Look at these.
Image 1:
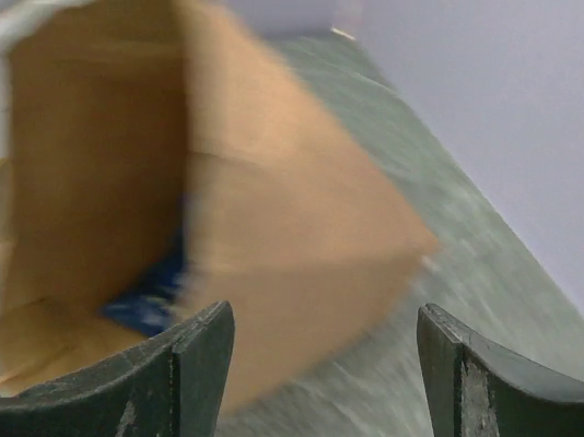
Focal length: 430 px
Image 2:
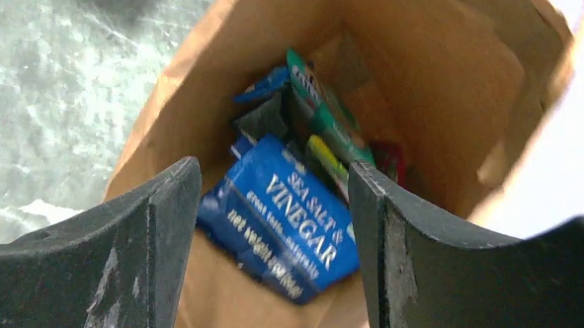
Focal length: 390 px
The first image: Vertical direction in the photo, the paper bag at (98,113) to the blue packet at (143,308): down.
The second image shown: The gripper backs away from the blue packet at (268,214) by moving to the right.
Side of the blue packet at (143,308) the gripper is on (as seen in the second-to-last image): right
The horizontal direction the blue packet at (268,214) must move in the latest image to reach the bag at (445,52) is right.
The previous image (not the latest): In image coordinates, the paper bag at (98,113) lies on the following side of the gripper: left.
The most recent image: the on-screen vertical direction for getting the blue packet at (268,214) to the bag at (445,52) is up
